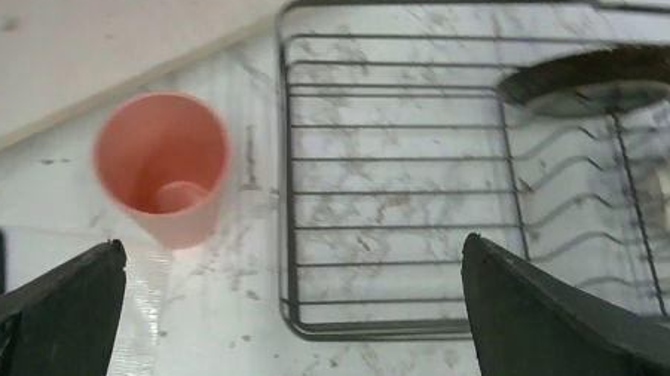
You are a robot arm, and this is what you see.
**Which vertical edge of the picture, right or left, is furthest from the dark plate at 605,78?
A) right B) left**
B)

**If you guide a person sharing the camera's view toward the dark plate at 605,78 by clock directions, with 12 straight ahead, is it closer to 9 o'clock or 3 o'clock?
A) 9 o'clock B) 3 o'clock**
B)

